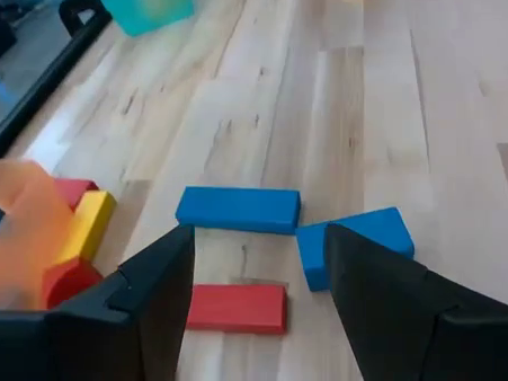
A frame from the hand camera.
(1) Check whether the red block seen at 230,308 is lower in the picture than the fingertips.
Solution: Yes
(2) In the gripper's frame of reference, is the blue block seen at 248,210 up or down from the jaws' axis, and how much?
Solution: 5.2 cm down
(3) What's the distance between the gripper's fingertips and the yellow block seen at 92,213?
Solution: Around 22.8 cm
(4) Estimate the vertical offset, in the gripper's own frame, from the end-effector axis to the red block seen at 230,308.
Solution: 8.8 cm down
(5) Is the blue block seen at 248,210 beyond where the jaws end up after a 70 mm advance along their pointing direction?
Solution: Yes
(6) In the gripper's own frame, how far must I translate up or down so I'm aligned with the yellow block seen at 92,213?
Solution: 7.3 cm down
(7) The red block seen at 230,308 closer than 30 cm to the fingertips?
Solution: Yes
